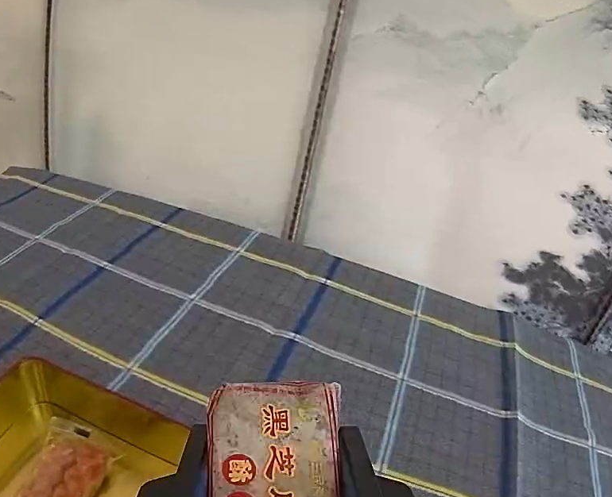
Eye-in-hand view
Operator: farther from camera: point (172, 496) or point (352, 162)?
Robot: Comparing how far point (172, 496) and point (352, 162) are from the camera, the farther is point (352, 162).
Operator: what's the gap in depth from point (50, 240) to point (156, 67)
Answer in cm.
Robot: The front-to-back separation from point (50, 240) back to point (156, 67) is 20.5 cm.
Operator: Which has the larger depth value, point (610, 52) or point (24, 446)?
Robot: Given point (610, 52) and point (24, 446), the farther one from the lens is point (610, 52).
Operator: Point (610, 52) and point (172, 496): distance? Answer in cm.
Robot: The direct distance between point (610, 52) and point (172, 496) works out to 67.6 cm.
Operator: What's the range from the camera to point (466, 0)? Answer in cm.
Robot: From where the picture was taken, point (466, 0) is about 54.7 cm away.
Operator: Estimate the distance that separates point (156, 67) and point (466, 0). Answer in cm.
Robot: The estimated distance from point (466, 0) to point (156, 67) is 46.1 cm.
